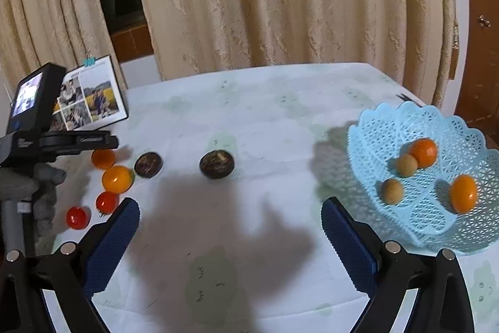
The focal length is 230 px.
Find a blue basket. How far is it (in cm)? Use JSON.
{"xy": [383, 133], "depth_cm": 23.2}
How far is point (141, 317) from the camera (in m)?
0.135
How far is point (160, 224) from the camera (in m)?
0.220
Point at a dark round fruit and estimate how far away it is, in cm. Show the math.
Pixel: (217, 165)
Edges: (200, 168), (233, 160)
Size in pixels = √((233 − 200)² + (168 − 160)²) = 34 px
True size ≈ 4.0 cm
Depth = focal length × true size / size in pixels = 230 × 4.0 / 34 = 27.1 cm
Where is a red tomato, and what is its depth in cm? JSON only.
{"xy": [77, 218], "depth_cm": 21.1}
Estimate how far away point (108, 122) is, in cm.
44.3
